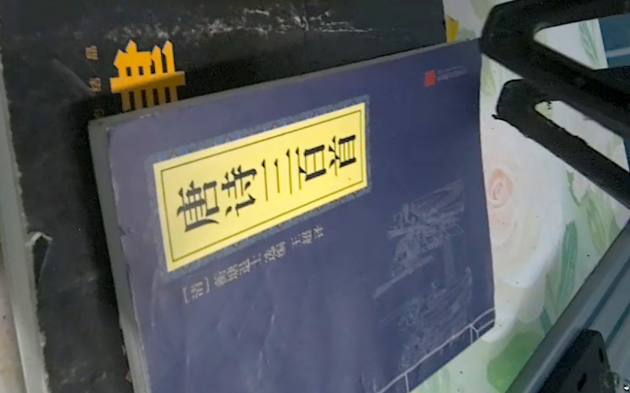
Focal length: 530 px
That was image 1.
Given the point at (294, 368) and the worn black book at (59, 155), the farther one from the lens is the point at (294, 368).
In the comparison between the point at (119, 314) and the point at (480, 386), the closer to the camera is the point at (119, 314).
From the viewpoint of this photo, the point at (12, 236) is 0.13 meters away.
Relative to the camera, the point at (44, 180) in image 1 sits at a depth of 0.12 meters.
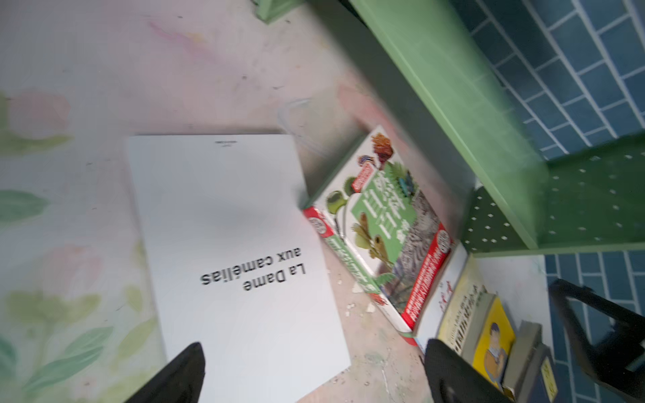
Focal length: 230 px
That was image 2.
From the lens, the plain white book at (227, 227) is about 0.26 meters away.
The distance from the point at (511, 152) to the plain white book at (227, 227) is 0.43 meters.
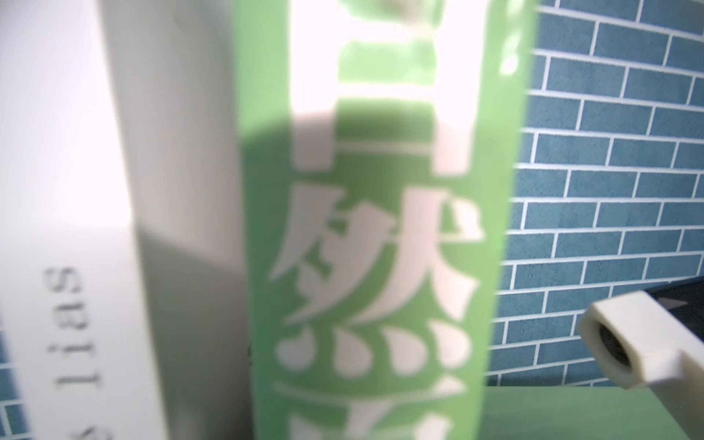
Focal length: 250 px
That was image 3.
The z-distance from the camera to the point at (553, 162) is 0.34 meters.
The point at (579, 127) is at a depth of 0.33 meters.
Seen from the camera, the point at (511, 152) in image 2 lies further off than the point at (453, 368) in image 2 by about 0.28 meters.
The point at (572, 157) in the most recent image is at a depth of 0.34 meters.
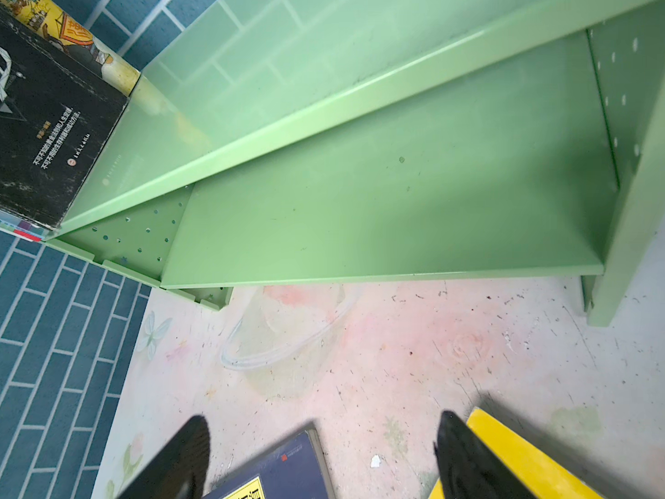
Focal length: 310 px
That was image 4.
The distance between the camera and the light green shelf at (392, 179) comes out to 0.28 meters.
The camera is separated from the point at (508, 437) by 0.25 meters.
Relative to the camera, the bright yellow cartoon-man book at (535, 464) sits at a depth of 0.24 meters.
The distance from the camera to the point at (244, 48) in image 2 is 0.31 meters.
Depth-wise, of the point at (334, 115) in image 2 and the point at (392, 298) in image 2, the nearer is the point at (392, 298) in image 2.
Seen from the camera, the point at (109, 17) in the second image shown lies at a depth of 0.24 meters.
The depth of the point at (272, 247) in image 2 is 0.28 meters.
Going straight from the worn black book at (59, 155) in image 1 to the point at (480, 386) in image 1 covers 0.31 meters.
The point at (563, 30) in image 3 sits 0.30 meters from the camera.
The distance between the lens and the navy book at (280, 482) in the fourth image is 0.34 meters.
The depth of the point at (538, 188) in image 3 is 0.34 meters.
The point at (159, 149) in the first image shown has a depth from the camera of 0.13 meters.
